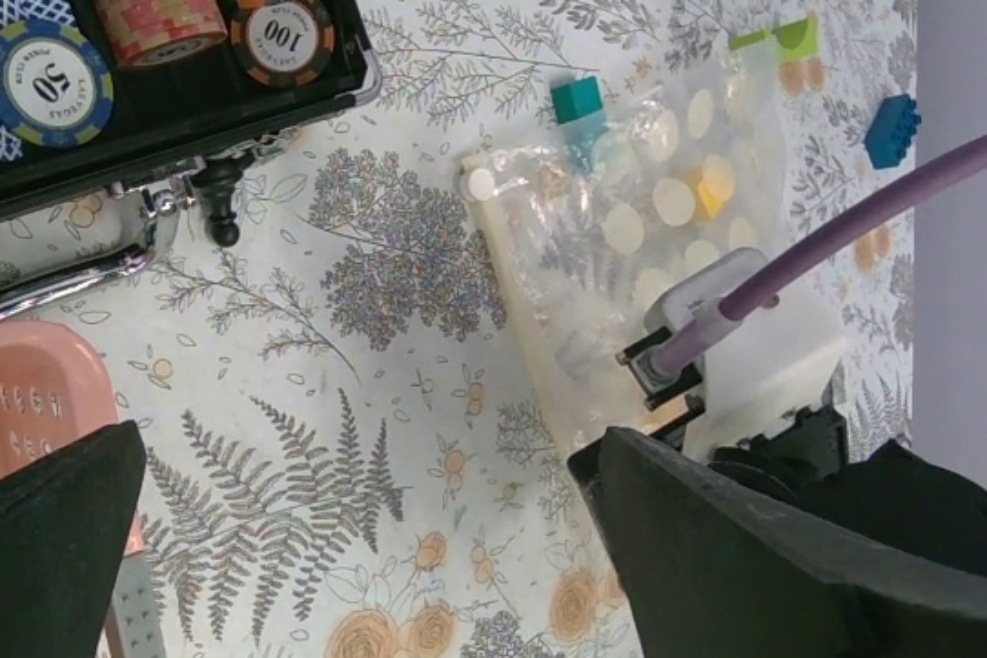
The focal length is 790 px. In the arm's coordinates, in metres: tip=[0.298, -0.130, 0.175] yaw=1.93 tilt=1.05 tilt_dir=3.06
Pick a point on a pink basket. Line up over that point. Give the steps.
Pink basket: pixel (13, 376)
Spot straight below the gripper: (94, 405)
Gap right in the image ~ -0.038 m
Gap up in the image ~ 0.011 m
Image right, in the arm's axes = (cos(yaw), sin(yaw)) = (cos(1.93), sin(1.93)) = (-0.352, 0.936)
Image up, in the arm's axes = (-sin(yaw), cos(yaw)) = (-0.936, -0.352)
Move = gap right * image right + gap up * image up = -0.038 * (-0.352, 0.936) + 0.011 * (-0.936, -0.352) = (0.003, -0.039) m
Goal = tip + move = (0.298, -0.130) + (0.003, -0.039) = (0.301, -0.169) m
Distance to move = sqrt(0.003**2 + (-0.039)**2) = 0.039 m
Lined up before moving (within 0.02 m)? 0.039 >= 0.02, so no
